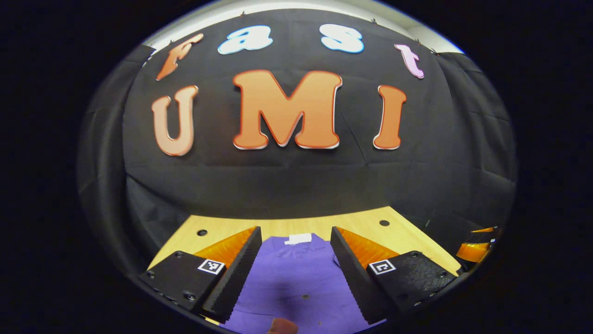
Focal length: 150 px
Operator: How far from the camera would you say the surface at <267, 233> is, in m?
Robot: about 0.620 meters
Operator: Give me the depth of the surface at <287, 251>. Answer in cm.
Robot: about 50.0 centimeters
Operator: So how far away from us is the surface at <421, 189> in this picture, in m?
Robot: about 0.659 meters
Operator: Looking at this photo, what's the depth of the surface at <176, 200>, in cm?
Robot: about 59.9 centimeters
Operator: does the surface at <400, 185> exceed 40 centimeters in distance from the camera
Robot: yes
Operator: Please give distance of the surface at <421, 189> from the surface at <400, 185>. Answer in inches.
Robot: about 9.1 inches
